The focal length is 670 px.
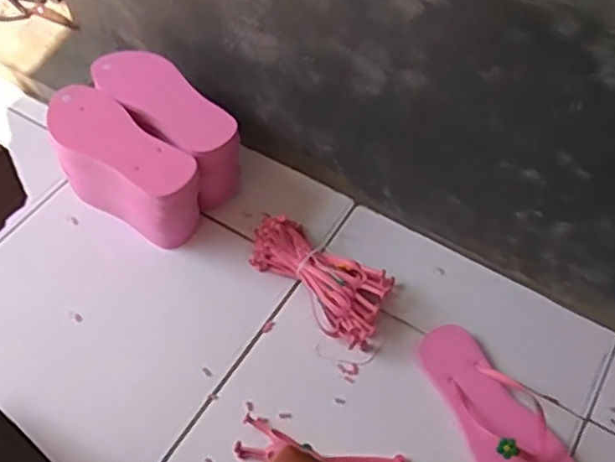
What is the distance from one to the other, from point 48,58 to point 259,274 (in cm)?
50.7

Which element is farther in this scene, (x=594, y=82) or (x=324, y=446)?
(x=324, y=446)

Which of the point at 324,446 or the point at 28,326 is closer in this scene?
the point at 324,446

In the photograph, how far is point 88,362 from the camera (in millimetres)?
847

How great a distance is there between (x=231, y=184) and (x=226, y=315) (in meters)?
0.182

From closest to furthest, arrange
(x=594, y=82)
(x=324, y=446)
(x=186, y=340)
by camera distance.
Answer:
1. (x=594, y=82)
2. (x=324, y=446)
3. (x=186, y=340)

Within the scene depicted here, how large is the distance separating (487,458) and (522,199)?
0.294 m

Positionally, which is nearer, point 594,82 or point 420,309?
point 594,82

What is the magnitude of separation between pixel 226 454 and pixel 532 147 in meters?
0.488

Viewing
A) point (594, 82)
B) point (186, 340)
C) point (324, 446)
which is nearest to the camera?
point (594, 82)

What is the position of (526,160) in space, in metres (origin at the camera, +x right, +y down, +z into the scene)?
(0.244, -0.078, 0.730)

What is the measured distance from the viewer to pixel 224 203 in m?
0.972

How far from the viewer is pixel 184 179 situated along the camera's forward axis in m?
0.829

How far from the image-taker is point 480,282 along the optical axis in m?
0.886

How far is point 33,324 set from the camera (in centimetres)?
87.3

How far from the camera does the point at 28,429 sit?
0.769 metres

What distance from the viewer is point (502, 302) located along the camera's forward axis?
866 mm

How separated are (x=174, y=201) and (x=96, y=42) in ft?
1.243

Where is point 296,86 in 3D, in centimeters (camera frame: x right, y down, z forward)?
(-1.5, -18.9, 87.0)

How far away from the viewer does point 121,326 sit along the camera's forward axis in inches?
34.73

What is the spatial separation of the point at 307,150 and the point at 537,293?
1.224 ft

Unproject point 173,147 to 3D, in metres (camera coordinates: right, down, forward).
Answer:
(-0.169, -0.106, 0.848)

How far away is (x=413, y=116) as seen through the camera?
2.553 ft
